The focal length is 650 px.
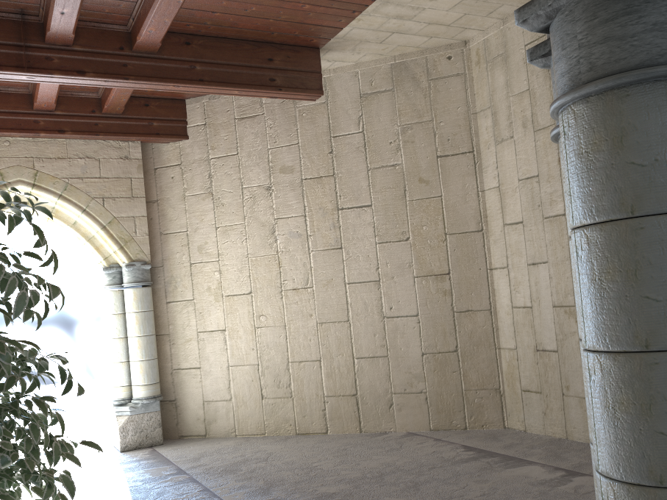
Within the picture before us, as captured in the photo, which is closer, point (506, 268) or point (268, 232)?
point (506, 268)

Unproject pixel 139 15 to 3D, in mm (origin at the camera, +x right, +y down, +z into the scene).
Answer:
(-1325, -1600, 4526)

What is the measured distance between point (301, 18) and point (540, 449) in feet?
11.9

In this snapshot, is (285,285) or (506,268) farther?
(285,285)

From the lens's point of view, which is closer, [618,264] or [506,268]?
[618,264]

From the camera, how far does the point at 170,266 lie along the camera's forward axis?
21.2ft

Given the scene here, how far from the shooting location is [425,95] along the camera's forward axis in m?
5.81

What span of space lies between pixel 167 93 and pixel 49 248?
264 cm

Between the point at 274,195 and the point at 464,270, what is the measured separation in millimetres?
1904

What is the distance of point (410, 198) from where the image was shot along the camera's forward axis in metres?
5.80

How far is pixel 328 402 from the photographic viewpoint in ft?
19.4

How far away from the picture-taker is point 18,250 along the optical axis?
7454 millimetres

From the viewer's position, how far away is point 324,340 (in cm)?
596

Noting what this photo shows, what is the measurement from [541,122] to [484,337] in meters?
1.82

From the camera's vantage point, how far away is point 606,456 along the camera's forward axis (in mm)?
1179

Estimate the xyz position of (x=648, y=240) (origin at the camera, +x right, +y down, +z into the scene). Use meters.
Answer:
(0.54, -0.02, 1.12)

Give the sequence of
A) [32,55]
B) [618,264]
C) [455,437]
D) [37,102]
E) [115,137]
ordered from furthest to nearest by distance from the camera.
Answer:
[115,137] → [37,102] → [455,437] → [32,55] → [618,264]

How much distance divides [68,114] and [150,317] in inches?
78.9

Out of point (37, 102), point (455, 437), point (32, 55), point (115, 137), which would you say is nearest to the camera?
point (32, 55)

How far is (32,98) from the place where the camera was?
5.78 m

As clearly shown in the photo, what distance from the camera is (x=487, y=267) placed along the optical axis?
558 cm

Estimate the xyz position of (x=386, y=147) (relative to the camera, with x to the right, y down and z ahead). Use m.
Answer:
(0.47, -0.91, 5.89)

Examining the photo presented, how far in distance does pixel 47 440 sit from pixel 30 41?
3563 mm
